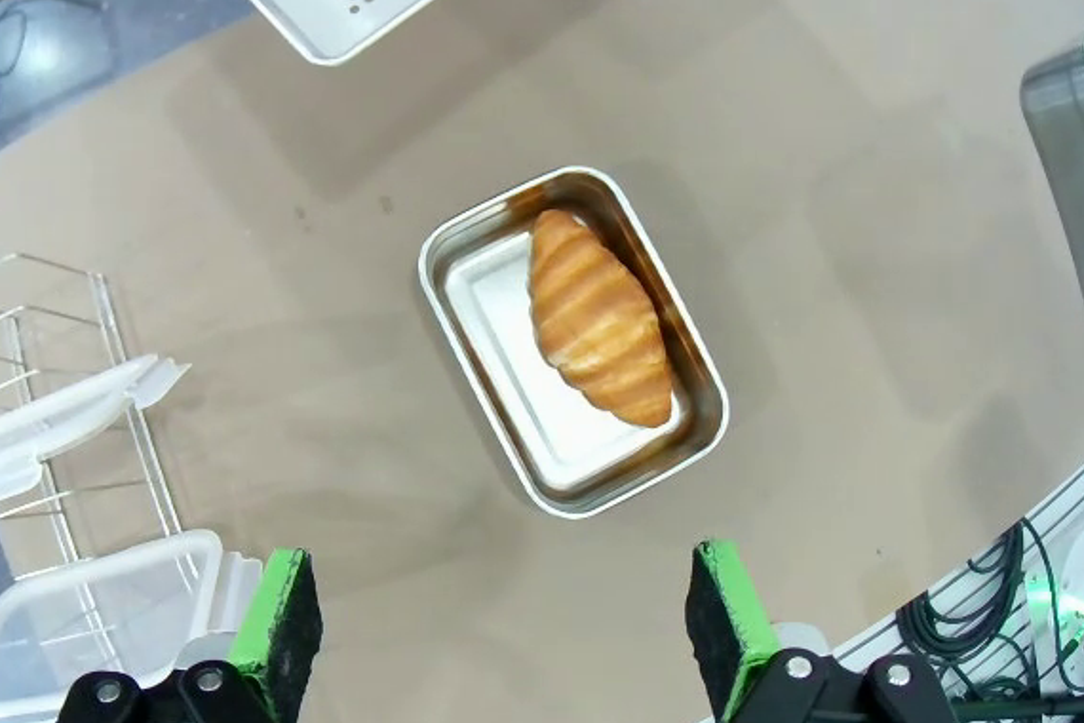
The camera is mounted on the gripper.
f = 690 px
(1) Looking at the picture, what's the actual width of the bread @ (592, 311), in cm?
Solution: 7.0 cm
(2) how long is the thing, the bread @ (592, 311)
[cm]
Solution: 12.0 cm
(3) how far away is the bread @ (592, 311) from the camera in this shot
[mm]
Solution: 390 mm
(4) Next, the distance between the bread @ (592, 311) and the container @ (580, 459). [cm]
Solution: 9.7 cm
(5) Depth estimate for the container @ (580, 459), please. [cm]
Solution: 42.7 cm
